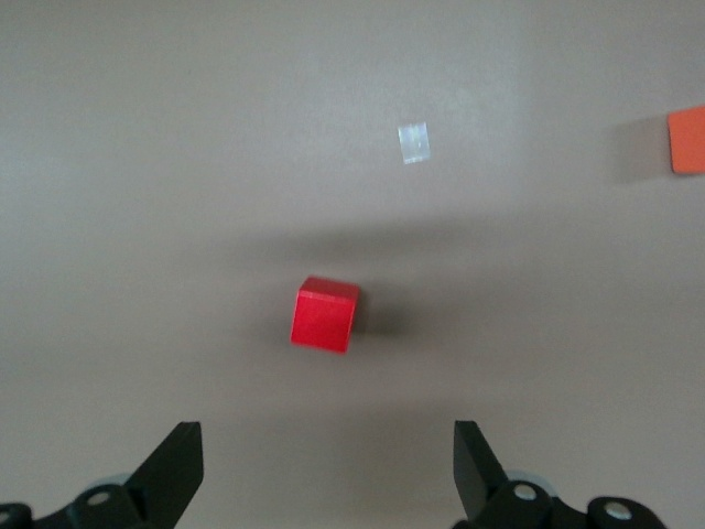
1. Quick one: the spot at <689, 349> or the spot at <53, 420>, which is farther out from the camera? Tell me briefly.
I'd go with the spot at <53, 420>.
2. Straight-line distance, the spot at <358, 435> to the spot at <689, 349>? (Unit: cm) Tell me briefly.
approx 31.7 centimeters
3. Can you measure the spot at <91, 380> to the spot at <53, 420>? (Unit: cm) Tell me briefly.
About 6.7 centimeters.
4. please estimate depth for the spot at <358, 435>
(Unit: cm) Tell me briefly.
Somewhere near 42.4 centimeters.
